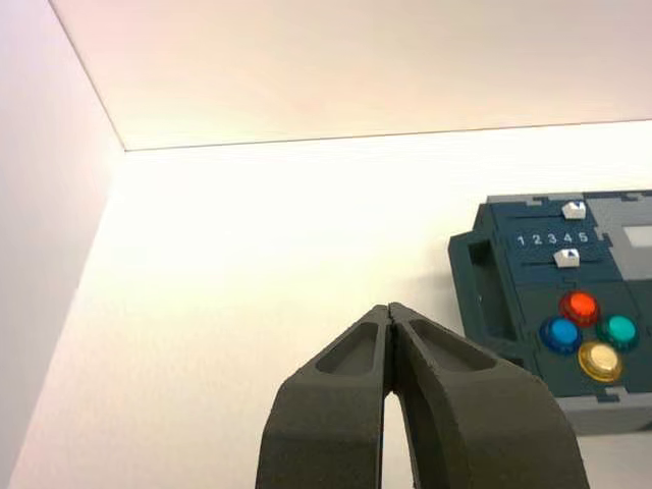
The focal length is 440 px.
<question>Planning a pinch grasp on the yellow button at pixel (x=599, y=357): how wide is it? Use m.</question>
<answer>0.030 metres</answer>
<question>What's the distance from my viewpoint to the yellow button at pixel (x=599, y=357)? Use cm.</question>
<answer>33.7 centimetres</answer>
